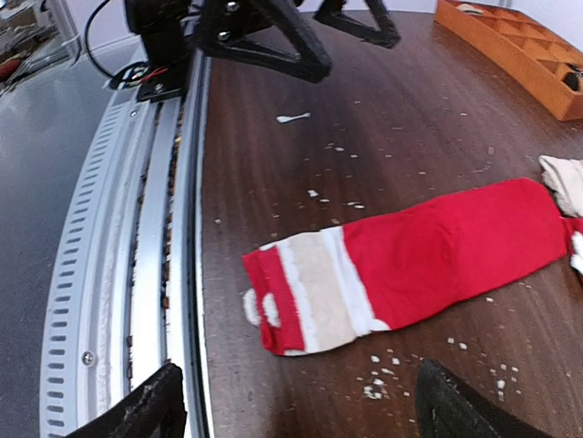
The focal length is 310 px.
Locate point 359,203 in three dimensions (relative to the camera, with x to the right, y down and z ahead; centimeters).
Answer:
(5.0, -1.0, 24.0)

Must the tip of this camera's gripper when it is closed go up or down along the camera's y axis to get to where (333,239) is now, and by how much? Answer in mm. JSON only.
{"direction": "up", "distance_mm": 39}

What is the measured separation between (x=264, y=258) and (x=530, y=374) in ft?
0.679

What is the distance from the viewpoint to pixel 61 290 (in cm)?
19.8

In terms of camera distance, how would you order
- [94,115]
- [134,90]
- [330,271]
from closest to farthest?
[330,271] → [94,115] → [134,90]

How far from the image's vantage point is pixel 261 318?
0.593ft

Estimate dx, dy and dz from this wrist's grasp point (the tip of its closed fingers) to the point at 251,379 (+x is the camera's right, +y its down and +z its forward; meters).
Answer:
(-0.028, 0.043, 0.076)

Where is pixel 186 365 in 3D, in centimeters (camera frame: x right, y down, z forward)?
(-6.9, 9.4, 17.2)

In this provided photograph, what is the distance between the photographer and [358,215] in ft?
0.766

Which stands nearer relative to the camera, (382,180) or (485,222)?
(485,222)

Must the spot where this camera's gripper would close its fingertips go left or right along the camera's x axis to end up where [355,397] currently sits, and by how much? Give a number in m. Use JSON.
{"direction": "right", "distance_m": 0.034}

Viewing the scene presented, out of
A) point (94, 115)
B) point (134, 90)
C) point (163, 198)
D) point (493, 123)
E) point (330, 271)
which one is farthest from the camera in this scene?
point (134, 90)

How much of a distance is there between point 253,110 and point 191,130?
69 mm

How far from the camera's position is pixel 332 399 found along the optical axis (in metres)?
0.160

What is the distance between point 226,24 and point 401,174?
0.604 feet

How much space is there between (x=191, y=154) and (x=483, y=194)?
269 mm

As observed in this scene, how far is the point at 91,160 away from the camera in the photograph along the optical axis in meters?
0.285

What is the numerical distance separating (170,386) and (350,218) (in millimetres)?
180

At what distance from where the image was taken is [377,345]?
0.177 m

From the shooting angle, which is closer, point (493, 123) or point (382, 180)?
point (382, 180)

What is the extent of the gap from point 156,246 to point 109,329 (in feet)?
0.242

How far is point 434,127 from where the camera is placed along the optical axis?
293 millimetres

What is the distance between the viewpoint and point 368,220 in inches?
8.63

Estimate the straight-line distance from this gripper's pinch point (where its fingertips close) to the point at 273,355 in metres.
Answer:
0.091

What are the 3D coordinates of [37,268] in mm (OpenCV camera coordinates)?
(-232, 47, 209)

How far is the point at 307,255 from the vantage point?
20.3 cm

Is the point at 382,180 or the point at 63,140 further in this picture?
the point at 63,140
